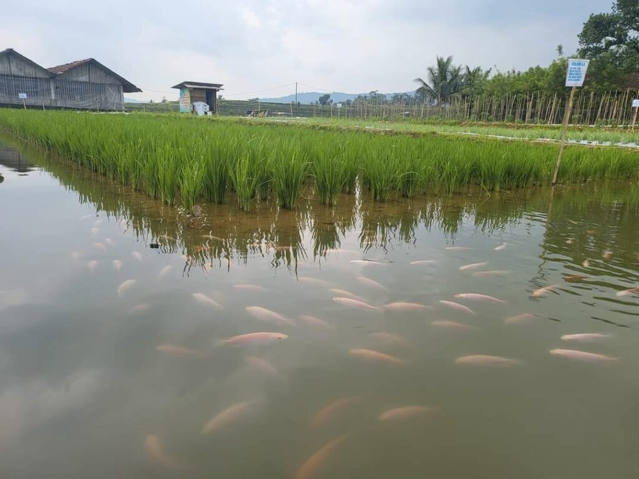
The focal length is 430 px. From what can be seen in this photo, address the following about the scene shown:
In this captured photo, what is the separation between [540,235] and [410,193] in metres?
1.78

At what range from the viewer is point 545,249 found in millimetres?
3529

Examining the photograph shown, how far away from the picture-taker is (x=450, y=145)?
7.52 m

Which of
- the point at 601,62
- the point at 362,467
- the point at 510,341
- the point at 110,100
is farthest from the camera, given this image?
the point at 110,100

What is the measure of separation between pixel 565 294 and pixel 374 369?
1507 mm

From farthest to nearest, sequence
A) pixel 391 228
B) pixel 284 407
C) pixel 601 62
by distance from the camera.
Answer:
pixel 601 62 > pixel 391 228 > pixel 284 407

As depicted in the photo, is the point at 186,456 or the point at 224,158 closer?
the point at 186,456

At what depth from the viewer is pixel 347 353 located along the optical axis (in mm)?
1942

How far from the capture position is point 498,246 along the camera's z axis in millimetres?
3566

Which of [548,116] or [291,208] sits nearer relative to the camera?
[291,208]

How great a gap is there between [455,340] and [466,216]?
288 cm

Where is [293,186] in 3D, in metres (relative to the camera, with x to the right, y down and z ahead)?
(-0.28, -0.57, 4.55)

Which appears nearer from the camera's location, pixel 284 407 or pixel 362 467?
pixel 362 467

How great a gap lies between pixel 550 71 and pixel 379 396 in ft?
96.3

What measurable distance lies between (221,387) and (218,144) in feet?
13.7

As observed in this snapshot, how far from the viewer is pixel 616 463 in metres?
1.37

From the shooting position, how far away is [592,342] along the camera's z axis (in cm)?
207

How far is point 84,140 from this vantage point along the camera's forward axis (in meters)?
6.88

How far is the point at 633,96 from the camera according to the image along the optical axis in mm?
20938

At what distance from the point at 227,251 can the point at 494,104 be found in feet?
84.0

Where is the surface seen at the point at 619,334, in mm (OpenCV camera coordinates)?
(1510, 478, 2152)

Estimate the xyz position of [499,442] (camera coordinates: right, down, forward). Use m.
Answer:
(0.61, 0.69, 1.45)

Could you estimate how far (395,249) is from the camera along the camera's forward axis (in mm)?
3475
